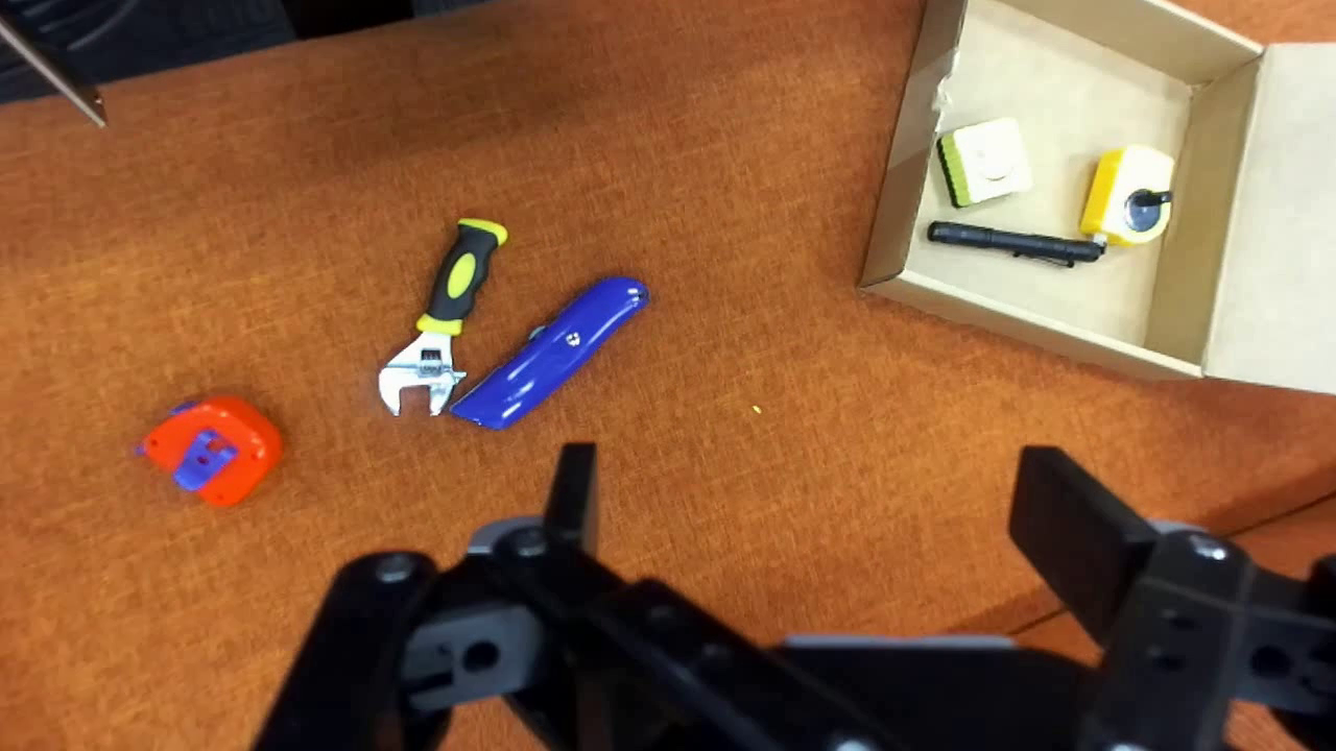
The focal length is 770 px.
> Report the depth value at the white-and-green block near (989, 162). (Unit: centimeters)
52.5cm.
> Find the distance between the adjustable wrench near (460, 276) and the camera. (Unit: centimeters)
44.7cm.
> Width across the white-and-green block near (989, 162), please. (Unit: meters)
Around 0.057m across.
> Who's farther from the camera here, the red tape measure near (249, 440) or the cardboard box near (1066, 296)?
That's the cardboard box.
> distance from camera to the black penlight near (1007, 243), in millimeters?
Roughly 529mm.
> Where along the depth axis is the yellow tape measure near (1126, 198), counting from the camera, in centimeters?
Maybe 54.1cm.
